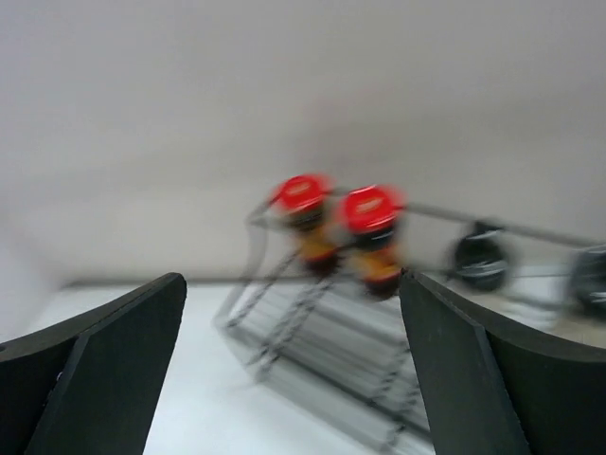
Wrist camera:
By how much does the camera's distance to pixel 377,94 exceed its distance to the blurred black-capped bottle at 481,259 in cm? Leave out the unit.
=> 14.4
By how much does the camera's distance to pixel 413,298 exceed its distance to pixel 52,374 in cm? Leave out the unit.
=> 6.0
By how much does the camera's distance to pixel 171,138 exceed its distance to the red-lidded jars at 373,237 in cm? Leave out the unit.
=> 17.8
By how much does the camera's distance to pixel 191,225 exceed its distance to pixel 481,325 in cm? Leave out the unit.
=> 59.6
Tell me the distance from the camera to pixel 325,136. (in cm) Leave out the unit.
=> 52.3
Pixel 481,325 is how far from the blurred black-capped bottle at 481,259 in cm? Leave out the unit.
=> 26.7
If I drew a straight line from the red-lidded jars at 373,237 to pixel 191,225, how long would it be in cm? Leave out the unit.
=> 40.8
